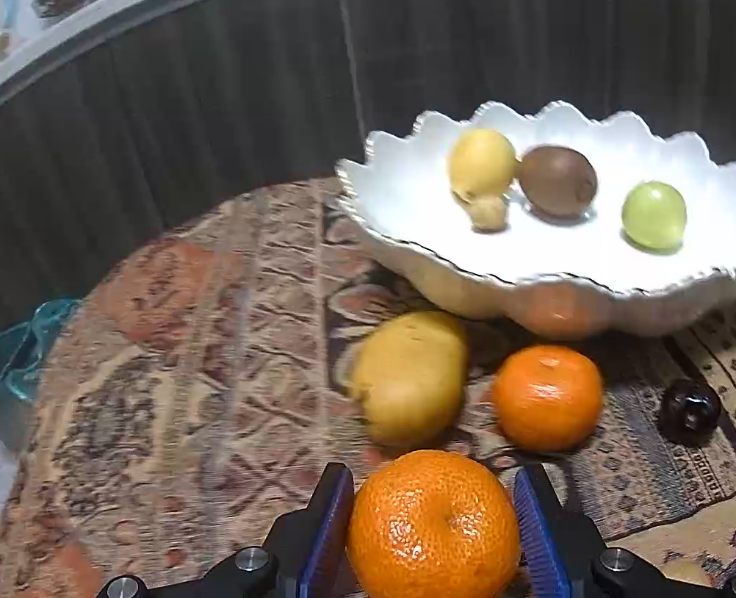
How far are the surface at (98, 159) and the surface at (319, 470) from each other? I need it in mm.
794 millimetres
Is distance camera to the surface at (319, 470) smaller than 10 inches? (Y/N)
Y
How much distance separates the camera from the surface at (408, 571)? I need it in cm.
Its depth is about 8.7 centimetres.
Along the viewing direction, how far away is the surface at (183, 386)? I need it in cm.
I'd say 23.9 centimetres.
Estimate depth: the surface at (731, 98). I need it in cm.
The depth is 36.9 centimetres.
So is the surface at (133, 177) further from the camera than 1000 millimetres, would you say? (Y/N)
N
